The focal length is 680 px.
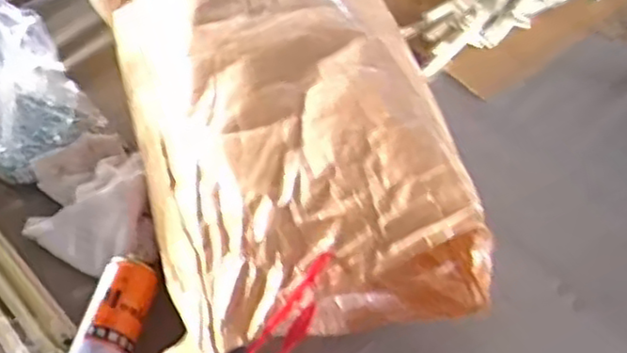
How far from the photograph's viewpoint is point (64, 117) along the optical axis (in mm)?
917

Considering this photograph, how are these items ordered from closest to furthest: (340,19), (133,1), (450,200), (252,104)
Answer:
(450,200), (252,104), (340,19), (133,1)

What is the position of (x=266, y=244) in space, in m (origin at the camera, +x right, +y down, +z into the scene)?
(-0.046, 0.065, 0.663)

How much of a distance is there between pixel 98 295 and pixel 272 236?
254 millimetres

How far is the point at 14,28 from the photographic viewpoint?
2.707 ft

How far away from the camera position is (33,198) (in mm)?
917

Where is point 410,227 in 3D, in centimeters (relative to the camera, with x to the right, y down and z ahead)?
(8.7, 4.5, 62.4)

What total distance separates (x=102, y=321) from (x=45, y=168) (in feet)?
0.807

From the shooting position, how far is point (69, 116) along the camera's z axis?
91.9cm

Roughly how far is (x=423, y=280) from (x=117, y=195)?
0.391 metres

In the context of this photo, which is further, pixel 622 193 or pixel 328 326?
pixel 622 193

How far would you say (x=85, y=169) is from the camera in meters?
0.899

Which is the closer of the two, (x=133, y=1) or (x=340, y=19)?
(x=340, y=19)

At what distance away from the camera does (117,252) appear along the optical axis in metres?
0.845

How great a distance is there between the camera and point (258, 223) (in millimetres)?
669

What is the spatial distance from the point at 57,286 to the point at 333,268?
41.5cm

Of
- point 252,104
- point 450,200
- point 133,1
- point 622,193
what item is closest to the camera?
point 450,200

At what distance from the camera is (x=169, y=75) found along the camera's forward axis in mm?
824

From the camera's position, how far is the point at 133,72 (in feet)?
2.945

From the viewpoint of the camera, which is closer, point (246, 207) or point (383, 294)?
point (246, 207)

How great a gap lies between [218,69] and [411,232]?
295 mm

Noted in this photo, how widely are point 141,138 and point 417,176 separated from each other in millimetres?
393

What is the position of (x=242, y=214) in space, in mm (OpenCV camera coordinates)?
(-72, 37, 685)
